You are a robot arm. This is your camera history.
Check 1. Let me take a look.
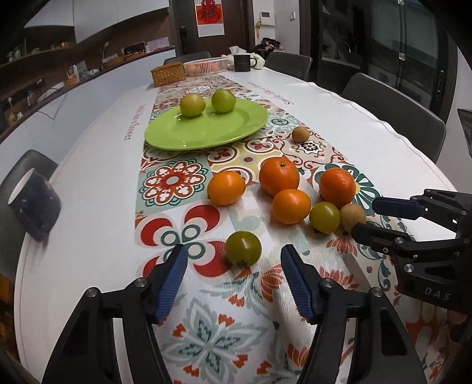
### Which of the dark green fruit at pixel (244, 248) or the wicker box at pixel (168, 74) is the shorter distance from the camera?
The dark green fruit.

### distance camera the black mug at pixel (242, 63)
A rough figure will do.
0.71 m.

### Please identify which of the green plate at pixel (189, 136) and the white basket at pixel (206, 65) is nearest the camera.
The green plate.

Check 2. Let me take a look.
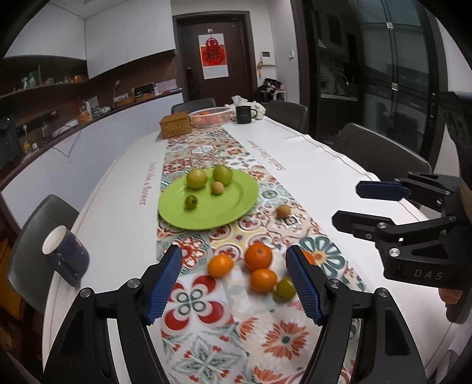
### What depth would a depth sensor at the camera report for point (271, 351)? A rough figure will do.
0.15 m.

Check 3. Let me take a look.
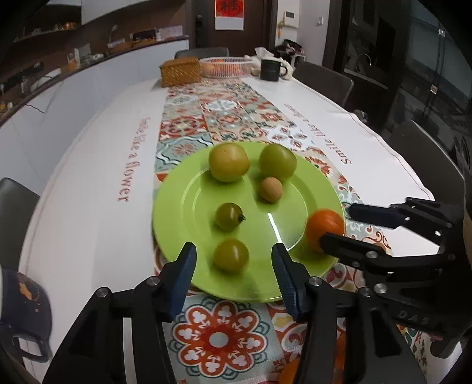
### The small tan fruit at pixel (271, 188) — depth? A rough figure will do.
0.20 m.

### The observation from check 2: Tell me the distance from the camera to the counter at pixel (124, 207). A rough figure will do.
0.42 m.

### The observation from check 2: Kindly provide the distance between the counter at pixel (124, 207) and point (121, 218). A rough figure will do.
0.05 m.

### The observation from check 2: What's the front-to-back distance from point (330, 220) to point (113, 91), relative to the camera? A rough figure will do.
1.22 m.

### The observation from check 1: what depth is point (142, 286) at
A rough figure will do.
0.07 m.

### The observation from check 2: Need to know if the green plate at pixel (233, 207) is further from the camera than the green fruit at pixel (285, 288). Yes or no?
Yes.

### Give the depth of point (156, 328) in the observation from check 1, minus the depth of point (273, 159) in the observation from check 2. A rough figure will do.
-0.43 m.

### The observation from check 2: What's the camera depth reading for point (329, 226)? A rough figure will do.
0.30 m.

